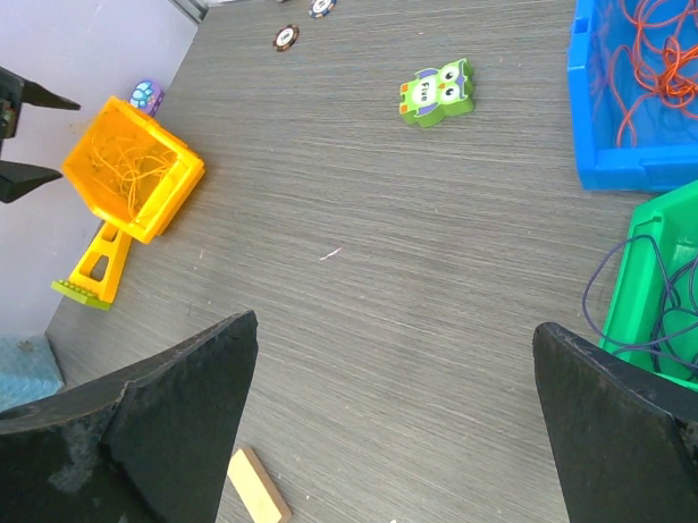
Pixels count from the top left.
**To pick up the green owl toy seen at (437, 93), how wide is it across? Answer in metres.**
About 0.070 m.

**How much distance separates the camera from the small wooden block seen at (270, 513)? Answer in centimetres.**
About 39.6 cm.

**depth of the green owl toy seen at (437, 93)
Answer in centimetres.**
About 45.3 cm.

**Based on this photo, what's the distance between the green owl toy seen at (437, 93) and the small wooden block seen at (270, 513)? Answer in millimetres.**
About 391 mm.

